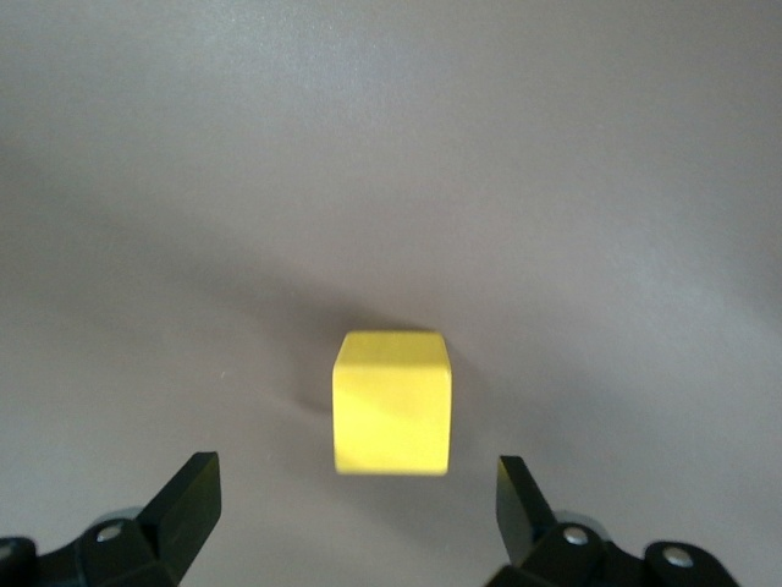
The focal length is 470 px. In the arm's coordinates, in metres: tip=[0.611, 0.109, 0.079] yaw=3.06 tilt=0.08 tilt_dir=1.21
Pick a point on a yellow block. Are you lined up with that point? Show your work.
Yellow block: at (392, 376)
Spot straight below the gripper: (369, 421)
Offset right in the image ~ 0.010 m
Offset up in the image ~ 0.021 m
Image right, in the arm's axes = (cos(yaw), sin(yaw)) = (cos(3.06), sin(3.06)) = (-0.997, 0.082)
Image up, in the arm's axes = (-sin(yaw), cos(yaw)) = (-0.082, -0.997)
Move = offset right * image right + offset up * image up = 0.010 * (-0.997, 0.082) + 0.021 * (-0.082, -0.997) = (-0.012, -0.020) m
Goal = tip + move = (0.611, 0.109) + (-0.012, -0.020) = (0.599, 0.089) m
Distance to move = sqrt((-0.012)**2 + (-0.020)**2) = 0.023 m
Lined up (within 0.02 m)? 0.023 >= 0.02, so no
